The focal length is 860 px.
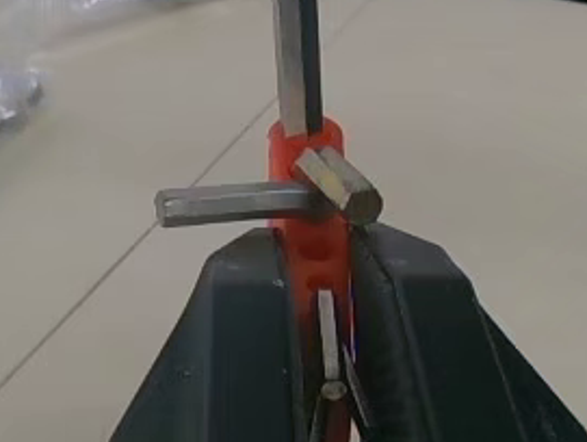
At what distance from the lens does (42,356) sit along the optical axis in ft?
1.053

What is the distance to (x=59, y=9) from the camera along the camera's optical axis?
54.0 centimetres

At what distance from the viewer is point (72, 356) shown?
32.3 cm

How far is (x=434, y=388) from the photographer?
0.067 metres

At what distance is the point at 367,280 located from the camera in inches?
3.22

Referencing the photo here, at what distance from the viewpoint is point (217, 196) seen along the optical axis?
9.1cm

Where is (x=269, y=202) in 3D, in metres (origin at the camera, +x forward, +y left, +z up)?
(0.092, 0.003, 0.002)

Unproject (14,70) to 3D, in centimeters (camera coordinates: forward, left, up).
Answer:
(46.6, 15.6, 8.4)

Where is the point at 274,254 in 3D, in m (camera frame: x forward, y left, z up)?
(0.083, 0.002, -0.003)

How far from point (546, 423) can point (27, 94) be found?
436 millimetres

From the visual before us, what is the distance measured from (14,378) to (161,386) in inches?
10.28

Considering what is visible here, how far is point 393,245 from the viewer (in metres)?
0.084

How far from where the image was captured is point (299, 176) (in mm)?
95

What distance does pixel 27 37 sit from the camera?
0.531 metres
